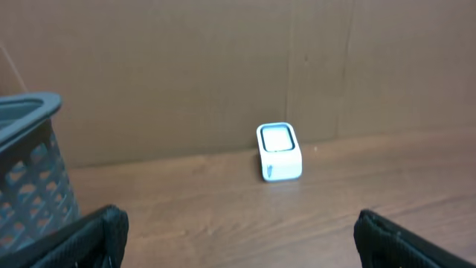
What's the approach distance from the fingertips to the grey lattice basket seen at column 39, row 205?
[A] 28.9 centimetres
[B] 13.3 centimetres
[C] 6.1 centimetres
B
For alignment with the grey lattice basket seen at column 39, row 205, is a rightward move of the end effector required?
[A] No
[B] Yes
A
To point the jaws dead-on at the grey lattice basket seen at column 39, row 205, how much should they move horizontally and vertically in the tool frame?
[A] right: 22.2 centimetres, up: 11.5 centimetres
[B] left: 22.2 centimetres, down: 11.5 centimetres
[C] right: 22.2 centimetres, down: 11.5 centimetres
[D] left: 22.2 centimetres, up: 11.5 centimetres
B
